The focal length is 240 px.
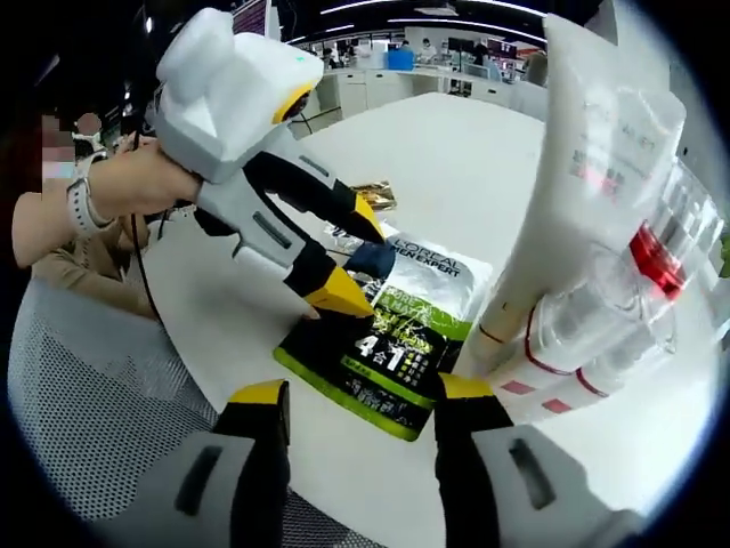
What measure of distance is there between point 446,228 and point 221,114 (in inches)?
8.54

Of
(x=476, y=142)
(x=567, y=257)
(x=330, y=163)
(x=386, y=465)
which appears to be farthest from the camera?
(x=476, y=142)

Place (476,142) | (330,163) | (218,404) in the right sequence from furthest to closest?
(476,142) > (330,163) > (218,404)

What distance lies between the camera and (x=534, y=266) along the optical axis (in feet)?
0.260

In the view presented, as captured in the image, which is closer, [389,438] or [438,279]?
[389,438]

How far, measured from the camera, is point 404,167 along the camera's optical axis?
0.321 m

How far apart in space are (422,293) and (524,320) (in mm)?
100

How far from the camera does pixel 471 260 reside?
0.666 feet

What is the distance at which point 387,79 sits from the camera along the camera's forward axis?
188.0 cm

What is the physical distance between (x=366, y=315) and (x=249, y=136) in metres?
0.129

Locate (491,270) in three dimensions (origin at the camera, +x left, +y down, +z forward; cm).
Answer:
(-11.5, -0.4, 19.5)

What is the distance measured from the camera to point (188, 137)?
71mm

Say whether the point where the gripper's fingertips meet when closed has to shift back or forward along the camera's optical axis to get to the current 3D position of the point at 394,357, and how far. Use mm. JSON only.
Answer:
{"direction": "forward", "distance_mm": 27}

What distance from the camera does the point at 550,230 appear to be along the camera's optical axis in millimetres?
65

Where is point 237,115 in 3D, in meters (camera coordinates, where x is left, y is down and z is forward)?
(0.052, -0.065, 0.073)

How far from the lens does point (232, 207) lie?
0.345 feet

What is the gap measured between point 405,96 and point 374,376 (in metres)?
2.804

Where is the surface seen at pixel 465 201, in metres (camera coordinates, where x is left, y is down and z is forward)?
(-0.123, -0.087, 0.260)

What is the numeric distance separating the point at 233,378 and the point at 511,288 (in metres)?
0.193

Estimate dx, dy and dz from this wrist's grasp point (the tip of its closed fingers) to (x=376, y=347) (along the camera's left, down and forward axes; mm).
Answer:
(2, -4, 33)

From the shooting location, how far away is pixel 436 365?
0.148 m

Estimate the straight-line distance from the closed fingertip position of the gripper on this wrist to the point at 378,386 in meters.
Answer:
0.024

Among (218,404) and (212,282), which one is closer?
(218,404)

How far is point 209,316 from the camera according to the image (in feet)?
0.622

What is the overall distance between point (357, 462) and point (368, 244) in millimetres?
180

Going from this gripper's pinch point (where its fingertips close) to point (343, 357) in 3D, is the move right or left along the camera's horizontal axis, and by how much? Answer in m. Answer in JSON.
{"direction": "left", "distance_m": 0.025}

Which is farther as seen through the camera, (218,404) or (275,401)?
(218,404)
